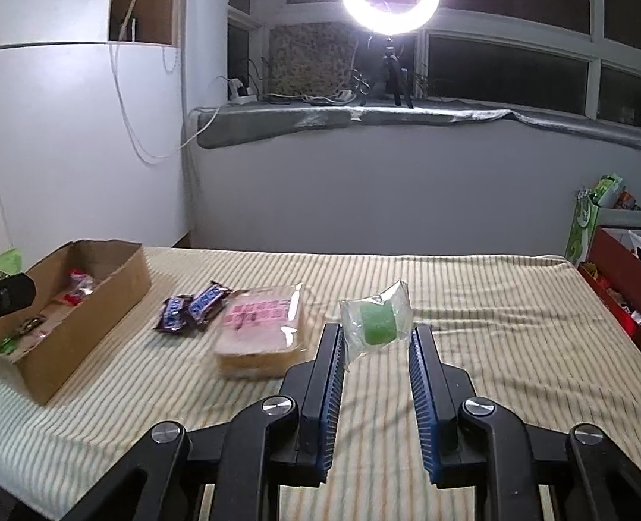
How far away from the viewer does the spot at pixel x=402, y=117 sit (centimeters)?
81.3 centimeters
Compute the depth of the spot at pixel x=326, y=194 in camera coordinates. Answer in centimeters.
92.7 centimeters
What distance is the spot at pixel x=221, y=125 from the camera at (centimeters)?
88.6 centimeters
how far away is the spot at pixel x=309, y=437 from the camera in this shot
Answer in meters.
0.074 meters
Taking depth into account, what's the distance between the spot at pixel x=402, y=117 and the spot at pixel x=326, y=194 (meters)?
0.272 meters
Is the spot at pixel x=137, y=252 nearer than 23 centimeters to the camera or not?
no
